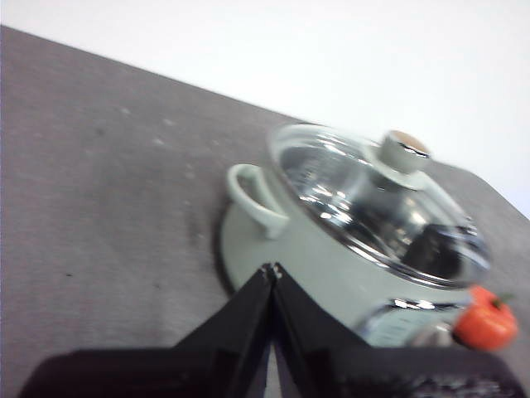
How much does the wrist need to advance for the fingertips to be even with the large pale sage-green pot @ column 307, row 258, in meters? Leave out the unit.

0.143

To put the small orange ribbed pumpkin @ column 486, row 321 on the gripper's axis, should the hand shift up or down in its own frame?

down

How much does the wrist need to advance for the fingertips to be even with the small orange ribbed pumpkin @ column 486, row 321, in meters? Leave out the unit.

0.252

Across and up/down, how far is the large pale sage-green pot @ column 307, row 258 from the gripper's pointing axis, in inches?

right by 1.1, down by 2.9

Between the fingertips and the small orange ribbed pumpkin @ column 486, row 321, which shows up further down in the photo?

the small orange ribbed pumpkin @ column 486, row 321

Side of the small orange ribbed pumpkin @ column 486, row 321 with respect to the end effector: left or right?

right

